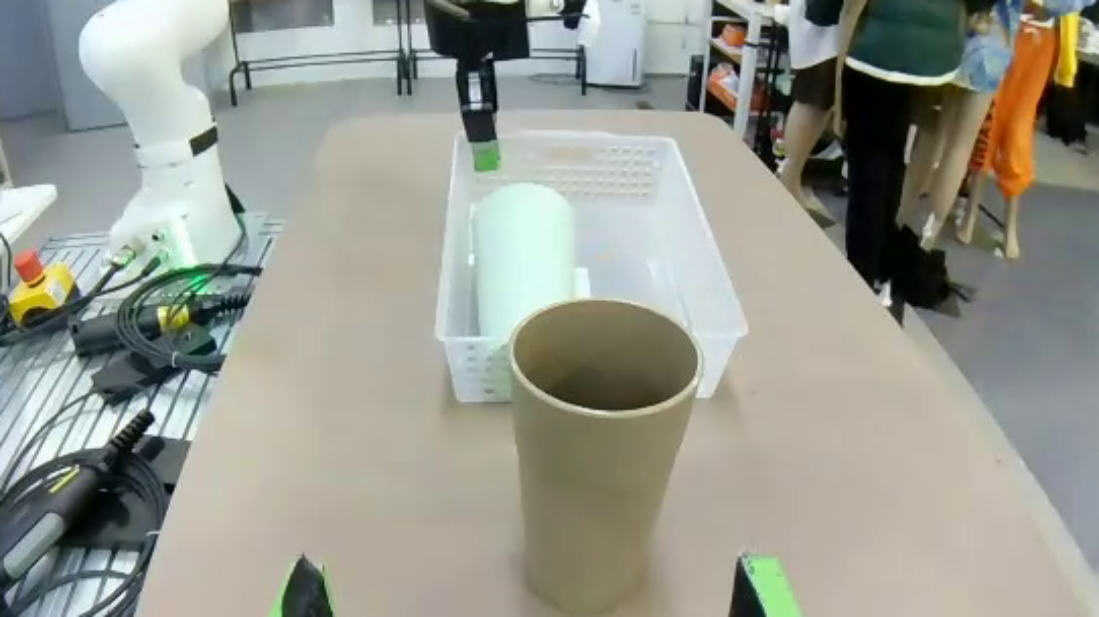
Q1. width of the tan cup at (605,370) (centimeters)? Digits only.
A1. 7.0

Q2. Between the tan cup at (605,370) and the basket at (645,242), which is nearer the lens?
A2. tan cup

